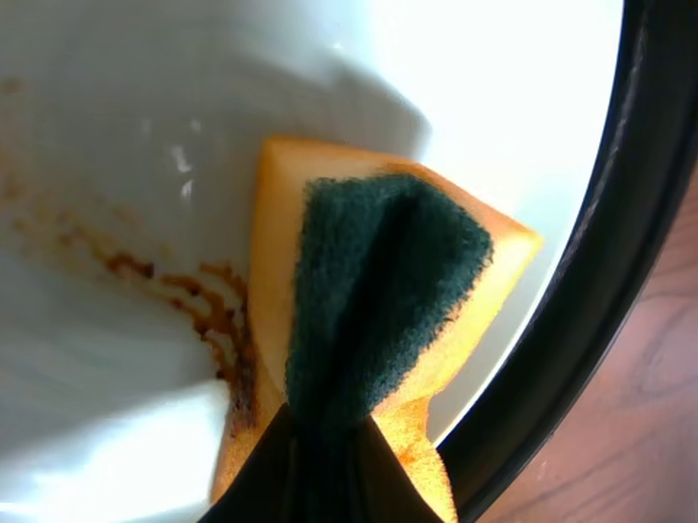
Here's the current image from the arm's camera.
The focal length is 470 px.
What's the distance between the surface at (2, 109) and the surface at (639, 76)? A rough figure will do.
Close to 7 inches.

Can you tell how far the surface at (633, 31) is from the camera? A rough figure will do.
About 6 inches.

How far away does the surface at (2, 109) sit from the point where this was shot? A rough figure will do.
The surface at (2, 109) sits about 3 inches away.

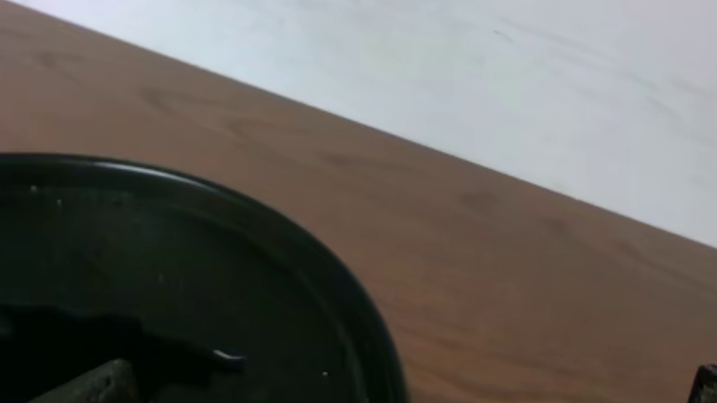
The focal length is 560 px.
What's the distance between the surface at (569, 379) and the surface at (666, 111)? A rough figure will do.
Close to 13 inches.

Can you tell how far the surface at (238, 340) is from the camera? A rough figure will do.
About 13 inches.

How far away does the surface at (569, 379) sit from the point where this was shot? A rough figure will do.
The surface at (569, 379) sits about 14 inches away.

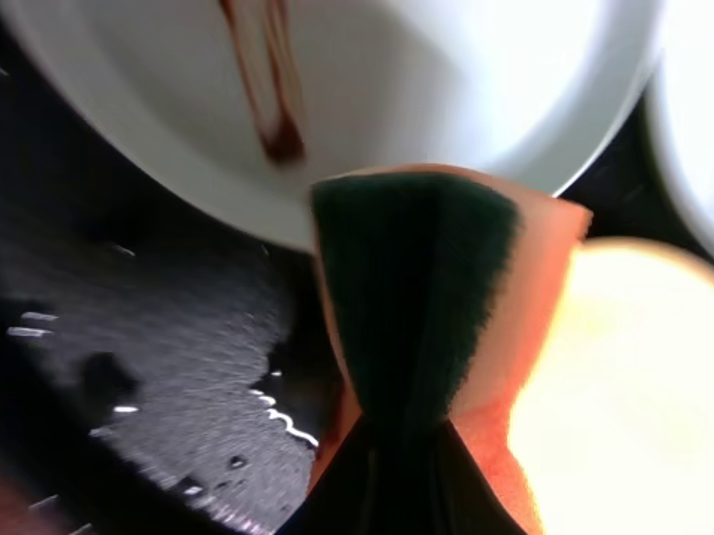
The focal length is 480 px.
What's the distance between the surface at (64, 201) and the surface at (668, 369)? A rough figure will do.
Close to 8 inches.

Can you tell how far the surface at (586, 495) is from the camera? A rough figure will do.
About 7 inches.

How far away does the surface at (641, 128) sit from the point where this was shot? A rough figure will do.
The surface at (641, 128) sits about 7 inches away.

